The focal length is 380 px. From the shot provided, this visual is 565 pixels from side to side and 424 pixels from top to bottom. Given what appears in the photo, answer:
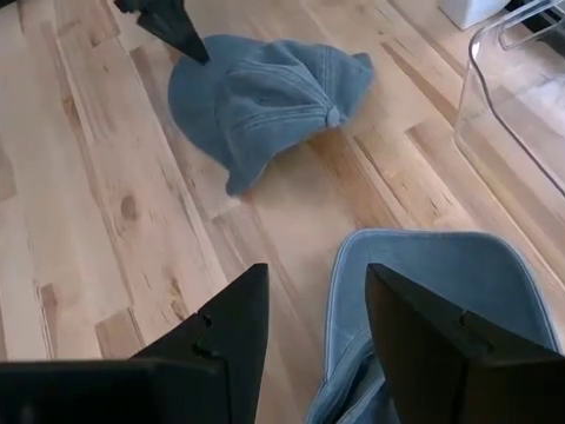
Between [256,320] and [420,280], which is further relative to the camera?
[420,280]

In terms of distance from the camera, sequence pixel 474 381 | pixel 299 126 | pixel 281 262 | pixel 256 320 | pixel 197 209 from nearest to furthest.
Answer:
pixel 474 381 < pixel 256 320 < pixel 299 126 < pixel 281 262 < pixel 197 209

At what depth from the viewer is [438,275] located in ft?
1.04

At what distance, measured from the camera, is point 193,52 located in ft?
1.29

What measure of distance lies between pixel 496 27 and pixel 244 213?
1.124ft

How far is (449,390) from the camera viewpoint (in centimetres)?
6.4

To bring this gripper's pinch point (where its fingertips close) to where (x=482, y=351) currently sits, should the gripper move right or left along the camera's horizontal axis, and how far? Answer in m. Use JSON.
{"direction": "right", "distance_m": 0.020}

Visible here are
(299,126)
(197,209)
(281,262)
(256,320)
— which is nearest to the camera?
(256,320)

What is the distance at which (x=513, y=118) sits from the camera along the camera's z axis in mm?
370

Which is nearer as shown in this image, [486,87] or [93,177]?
[486,87]

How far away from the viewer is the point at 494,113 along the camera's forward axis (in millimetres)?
375

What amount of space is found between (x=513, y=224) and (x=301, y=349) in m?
0.21

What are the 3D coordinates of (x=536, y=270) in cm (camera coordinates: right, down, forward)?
(21.0, 4.8, 31.3)

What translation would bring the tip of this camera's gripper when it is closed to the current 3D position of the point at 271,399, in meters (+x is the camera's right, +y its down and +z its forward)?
(-0.021, 0.134, 0.201)

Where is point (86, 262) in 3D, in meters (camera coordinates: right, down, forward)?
(-0.199, 0.051, 0.390)

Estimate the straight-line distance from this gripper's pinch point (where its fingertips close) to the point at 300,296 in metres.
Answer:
0.24

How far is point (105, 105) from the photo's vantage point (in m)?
0.47

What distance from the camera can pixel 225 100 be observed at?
37.3 cm

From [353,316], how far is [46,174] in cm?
38.4

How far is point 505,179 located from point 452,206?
5.6 cm

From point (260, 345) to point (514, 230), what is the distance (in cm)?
31.8

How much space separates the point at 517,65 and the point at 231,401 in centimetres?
45.4

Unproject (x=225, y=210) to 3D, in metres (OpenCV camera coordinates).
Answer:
(-0.057, -0.002, 0.386)

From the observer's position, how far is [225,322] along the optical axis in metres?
0.07

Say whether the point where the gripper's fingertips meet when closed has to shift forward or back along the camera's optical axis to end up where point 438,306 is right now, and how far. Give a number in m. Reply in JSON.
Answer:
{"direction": "back", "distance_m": 0.031}

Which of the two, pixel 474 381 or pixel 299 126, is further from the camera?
pixel 299 126

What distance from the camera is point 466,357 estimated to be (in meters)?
0.06
